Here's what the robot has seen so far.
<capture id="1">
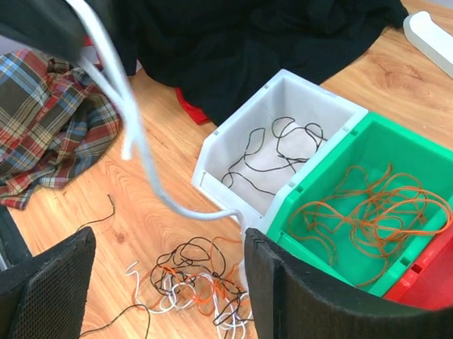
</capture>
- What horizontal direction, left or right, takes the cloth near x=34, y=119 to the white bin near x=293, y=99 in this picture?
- right
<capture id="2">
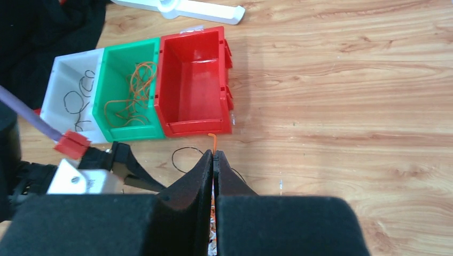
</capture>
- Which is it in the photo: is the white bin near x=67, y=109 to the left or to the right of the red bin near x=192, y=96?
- left
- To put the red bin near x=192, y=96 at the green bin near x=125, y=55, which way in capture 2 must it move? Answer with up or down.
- up
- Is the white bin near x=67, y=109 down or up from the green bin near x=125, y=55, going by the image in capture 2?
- down
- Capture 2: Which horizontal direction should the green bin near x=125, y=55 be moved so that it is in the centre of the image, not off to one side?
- right
